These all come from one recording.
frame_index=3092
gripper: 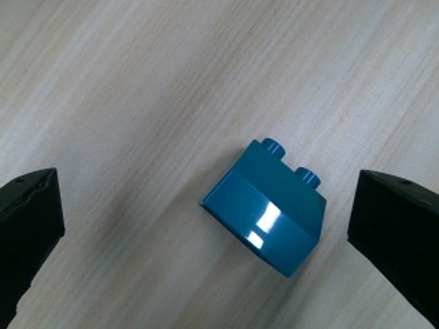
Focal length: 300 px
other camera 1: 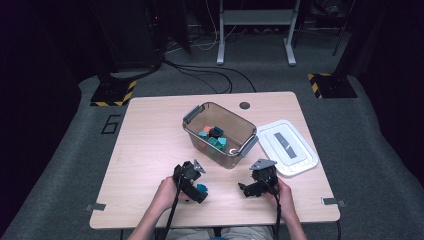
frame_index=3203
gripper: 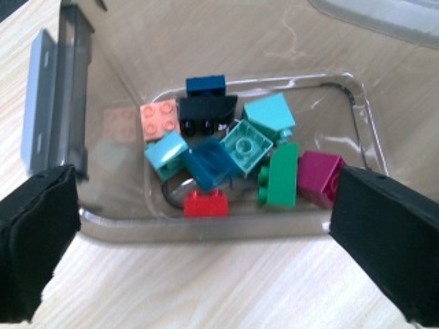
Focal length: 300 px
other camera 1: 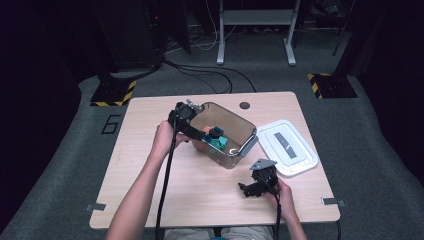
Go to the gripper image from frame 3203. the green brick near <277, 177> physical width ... 0.026 m
